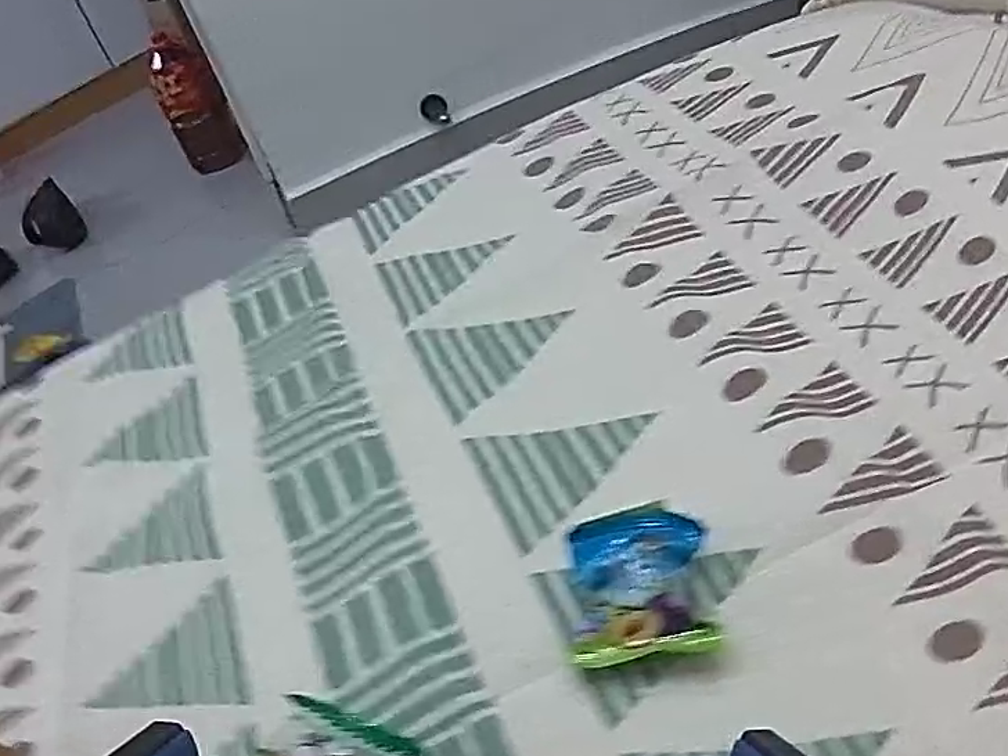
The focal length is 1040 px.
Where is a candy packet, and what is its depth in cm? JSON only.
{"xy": [633, 558], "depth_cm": 32.3}
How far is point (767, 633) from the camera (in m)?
0.317
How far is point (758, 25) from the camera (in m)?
1.541
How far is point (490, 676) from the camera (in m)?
0.345
